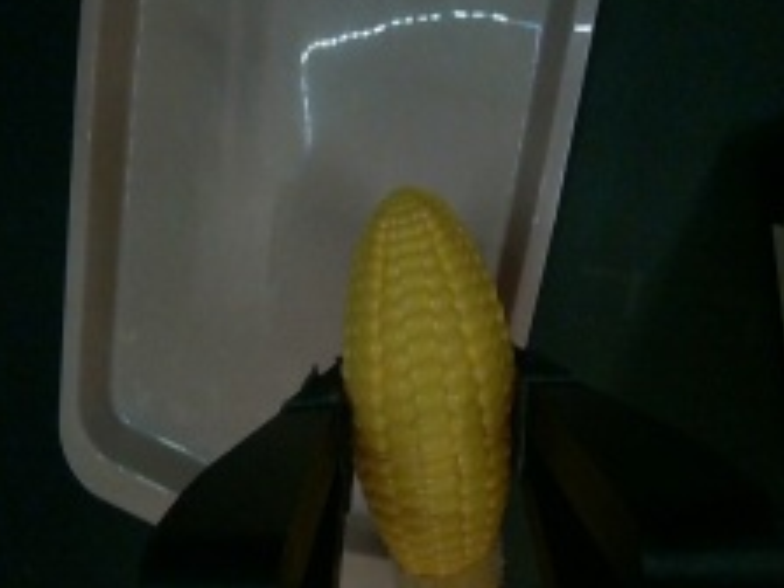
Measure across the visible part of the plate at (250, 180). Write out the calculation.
Physical size: about 15.5 cm
Edge pixels: (70, 176), (556, 201)
Apparent size = sqrt((556 - 70)^2 + (201 - 176)^2) = 487 px
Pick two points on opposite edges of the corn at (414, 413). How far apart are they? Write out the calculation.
Physical size: about 3.3 cm
Edge pixels: (351, 413), (509, 413)
Apparent size = 509 - 351 = 158 px
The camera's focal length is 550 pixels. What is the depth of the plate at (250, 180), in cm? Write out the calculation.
Depth = focal length * physical size / apparent size = 550 * 15.5 / 487 = 17.5 cm
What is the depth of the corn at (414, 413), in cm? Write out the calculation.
Depth = focal length * physical size / apparent size = 550 * 3.3 / 158 = 11.5 cm
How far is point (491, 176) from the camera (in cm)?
17.3
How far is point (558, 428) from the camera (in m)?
0.099
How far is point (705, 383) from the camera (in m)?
0.176
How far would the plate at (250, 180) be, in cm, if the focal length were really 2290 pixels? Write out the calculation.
Depth = focal length * physical size / apparent size = 2290 * 15.5 / 487 = 72.9 cm
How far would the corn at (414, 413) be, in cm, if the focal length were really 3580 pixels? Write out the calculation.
Depth = focal length * physical size / apparent size = 3580 * 3.3 / 158 = 74.8 cm
